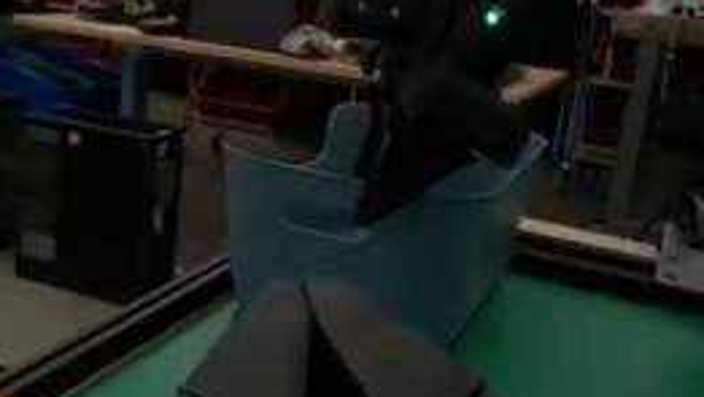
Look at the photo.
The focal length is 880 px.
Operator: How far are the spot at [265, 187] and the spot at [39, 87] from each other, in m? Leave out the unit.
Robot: 2.95
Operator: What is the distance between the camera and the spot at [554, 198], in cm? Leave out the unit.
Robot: 365
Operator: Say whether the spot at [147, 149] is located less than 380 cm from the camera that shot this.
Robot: Yes
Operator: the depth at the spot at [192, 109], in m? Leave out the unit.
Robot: 3.61
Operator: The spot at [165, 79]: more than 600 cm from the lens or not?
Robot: No
